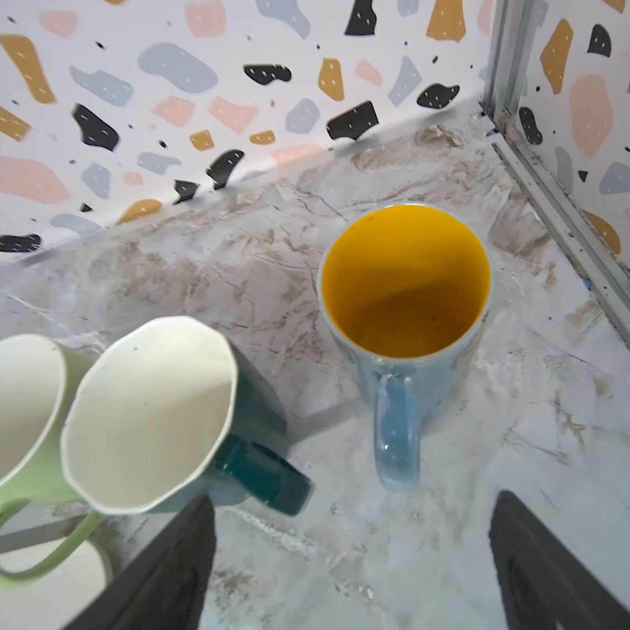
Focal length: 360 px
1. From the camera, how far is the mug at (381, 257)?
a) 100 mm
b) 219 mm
b
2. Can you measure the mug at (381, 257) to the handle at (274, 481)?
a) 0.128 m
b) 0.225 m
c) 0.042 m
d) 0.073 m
a
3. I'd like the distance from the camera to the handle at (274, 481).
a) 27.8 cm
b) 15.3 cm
b
